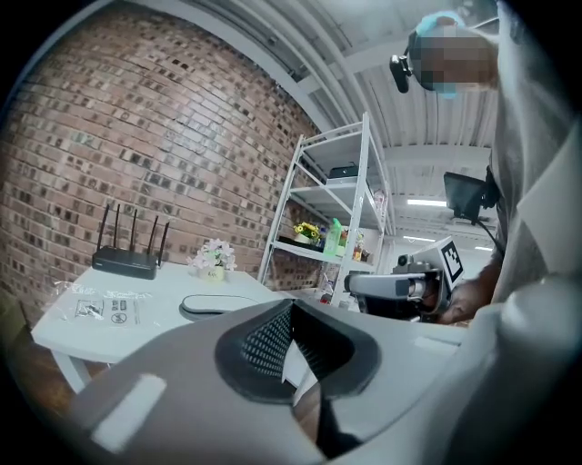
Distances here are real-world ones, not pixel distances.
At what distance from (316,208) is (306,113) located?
1045mm

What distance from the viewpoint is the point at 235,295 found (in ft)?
1.750

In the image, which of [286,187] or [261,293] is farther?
[286,187]

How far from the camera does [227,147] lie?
73.9 centimetres

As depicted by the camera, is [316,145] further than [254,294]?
Yes

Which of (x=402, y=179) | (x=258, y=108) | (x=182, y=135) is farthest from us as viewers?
(x=402, y=179)

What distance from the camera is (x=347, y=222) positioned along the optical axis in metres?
1.460

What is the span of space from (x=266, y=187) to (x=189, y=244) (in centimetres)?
64.8

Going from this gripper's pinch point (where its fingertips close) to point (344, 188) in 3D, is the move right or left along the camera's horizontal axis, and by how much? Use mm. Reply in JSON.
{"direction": "right", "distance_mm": 305}

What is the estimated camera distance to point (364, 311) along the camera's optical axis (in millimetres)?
184

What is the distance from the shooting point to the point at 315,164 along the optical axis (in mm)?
1280

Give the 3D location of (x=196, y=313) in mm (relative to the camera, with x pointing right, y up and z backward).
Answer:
(-277, -246, -323)

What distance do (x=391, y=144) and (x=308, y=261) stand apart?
2.412 meters

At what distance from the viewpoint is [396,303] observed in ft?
0.511

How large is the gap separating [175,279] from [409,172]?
12.402ft

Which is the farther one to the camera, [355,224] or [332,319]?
[355,224]

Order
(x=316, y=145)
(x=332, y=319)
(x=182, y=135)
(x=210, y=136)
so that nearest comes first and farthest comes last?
1. (x=332, y=319)
2. (x=182, y=135)
3. (x=210, y=136)
4. (x=316, y=145)

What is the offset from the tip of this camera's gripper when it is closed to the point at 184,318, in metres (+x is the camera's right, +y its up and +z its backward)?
(-0.298, -0.185, -0.170)

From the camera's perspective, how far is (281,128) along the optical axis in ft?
3.290

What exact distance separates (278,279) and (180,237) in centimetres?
84.0

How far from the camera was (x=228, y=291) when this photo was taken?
0.554 m

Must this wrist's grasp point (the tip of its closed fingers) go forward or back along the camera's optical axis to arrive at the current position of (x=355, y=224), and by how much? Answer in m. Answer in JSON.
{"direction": "forward", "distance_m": 0.507}

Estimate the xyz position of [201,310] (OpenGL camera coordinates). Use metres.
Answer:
(-0.273, -0.244, -0.343)

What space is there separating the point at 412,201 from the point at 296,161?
263.8cm

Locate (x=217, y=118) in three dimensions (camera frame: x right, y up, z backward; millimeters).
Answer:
(-451, 703, -649)

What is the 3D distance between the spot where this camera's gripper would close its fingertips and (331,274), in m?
1.831

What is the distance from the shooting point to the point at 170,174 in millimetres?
545
